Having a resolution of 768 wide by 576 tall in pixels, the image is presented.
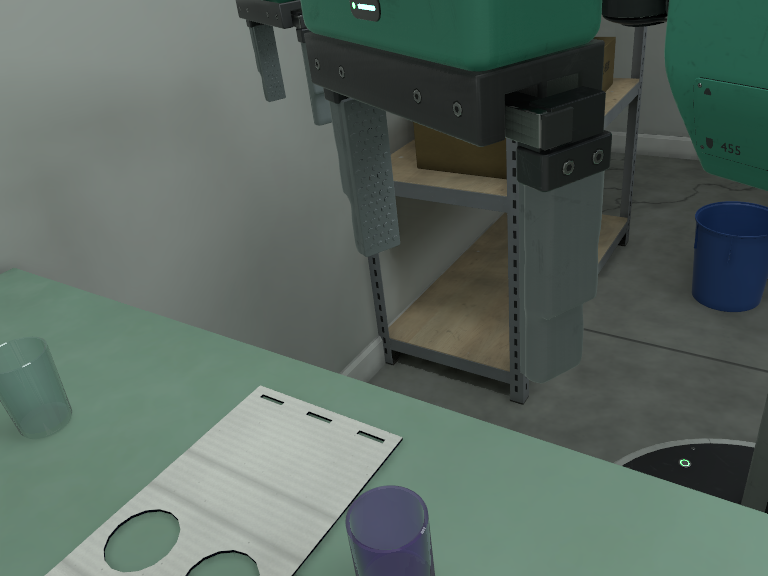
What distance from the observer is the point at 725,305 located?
2.024 metres

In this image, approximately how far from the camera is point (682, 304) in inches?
82.46

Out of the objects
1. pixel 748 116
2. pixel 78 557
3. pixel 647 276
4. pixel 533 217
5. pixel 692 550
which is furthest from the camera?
pixel 647 276

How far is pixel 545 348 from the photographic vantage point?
217 millimetres

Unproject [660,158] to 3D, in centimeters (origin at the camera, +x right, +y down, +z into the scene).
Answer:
(129.2, -60.5, 311.6)

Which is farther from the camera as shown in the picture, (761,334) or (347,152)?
(761,334)

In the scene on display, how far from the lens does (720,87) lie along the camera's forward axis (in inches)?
25.14

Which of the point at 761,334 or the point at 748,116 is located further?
the point at 761,334

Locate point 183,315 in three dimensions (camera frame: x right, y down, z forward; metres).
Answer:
(-0.392, 0.054, 1.306)

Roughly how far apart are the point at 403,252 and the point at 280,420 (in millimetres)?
1393

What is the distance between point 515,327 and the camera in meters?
1.662

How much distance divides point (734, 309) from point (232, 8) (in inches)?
65.34

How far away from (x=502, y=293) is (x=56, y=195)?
1.371m

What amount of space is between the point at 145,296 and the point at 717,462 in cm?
107.7

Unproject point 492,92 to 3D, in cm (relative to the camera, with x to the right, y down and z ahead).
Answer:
(2.9, -5.2, 17.9)

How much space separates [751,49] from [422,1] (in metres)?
0.544

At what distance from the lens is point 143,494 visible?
561mm

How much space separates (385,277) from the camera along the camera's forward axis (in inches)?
75.90

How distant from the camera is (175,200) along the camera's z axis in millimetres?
1233

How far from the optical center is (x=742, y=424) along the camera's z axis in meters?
1.635

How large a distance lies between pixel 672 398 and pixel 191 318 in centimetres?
122.9

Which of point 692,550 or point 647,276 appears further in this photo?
point 647,276

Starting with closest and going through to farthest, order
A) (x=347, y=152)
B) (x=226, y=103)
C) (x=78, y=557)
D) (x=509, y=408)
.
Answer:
1. (x=347, y=152)
2. (x=78, y=557)
3. (x=226, y=103)
4. (x=509, y=408)
